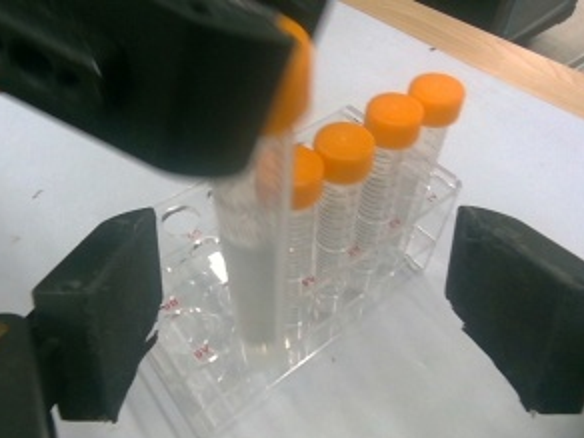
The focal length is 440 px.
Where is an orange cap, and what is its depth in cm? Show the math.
Position in the image: (437, 89)
Edges: (428, 74), (451, 123)
Span in pixels = √((451 − 428)² + (123 − 74)²) = 54 px
Physical span ≈ 2.1 cm
Distance = focal length × physical span / span in pixels = 440 × 2.1 / 54 = 17.1 cm
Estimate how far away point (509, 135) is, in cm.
33.0
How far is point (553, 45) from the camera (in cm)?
169.9
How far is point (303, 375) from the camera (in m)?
0.22
